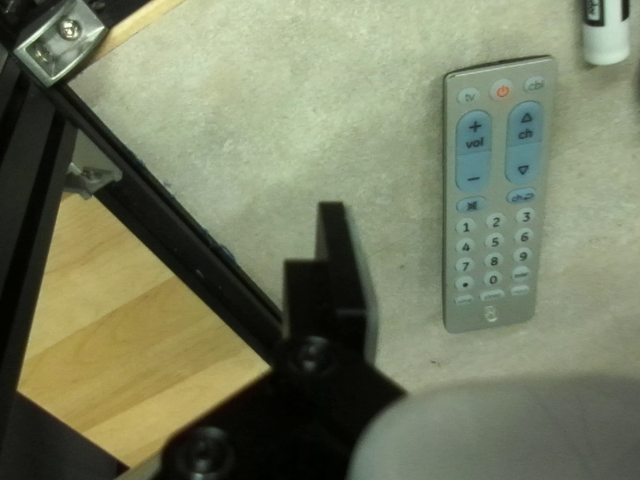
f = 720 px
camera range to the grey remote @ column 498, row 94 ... 31 centimetres.
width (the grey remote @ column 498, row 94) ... 5 centimetres.
